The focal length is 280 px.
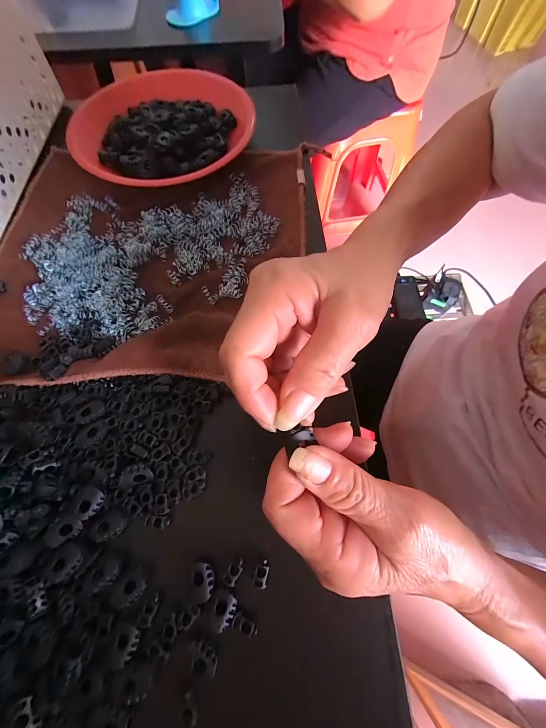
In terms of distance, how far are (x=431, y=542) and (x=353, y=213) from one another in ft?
5.057

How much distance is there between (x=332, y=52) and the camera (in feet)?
2.132

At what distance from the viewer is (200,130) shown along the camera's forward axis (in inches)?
11.53

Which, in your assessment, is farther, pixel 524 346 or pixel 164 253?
pixel 164 253

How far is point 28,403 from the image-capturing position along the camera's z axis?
0.212 m

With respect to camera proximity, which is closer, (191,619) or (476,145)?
(191,619)

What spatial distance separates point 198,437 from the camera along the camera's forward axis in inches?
8.13

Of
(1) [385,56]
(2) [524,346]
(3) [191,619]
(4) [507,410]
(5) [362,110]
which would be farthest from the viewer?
(5) [362,110]

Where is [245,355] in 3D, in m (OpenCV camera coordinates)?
(-0.012, -0.004, 0.124)

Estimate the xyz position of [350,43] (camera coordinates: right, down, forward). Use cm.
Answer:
(17.4, -72.3, 62.4)

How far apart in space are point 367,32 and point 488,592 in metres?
0.964

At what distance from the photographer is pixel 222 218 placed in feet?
0.889

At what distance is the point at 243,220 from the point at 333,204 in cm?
127.5

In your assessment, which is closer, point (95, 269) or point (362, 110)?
point (95, 269)

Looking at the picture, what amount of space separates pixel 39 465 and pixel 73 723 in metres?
0.142

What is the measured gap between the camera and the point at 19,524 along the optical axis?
174mm

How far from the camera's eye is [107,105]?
32.0cm

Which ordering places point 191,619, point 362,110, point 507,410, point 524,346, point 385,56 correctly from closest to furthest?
point 191,619 < point 524,346 < point 507,410 < point 385,56 < point 362,110

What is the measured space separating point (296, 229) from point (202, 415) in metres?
0.201

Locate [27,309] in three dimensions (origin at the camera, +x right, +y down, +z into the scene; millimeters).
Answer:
(-217, -48, 245)

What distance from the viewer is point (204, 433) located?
0.208 meters

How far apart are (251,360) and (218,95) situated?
37.2 centimetres

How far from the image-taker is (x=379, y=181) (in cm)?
126.6
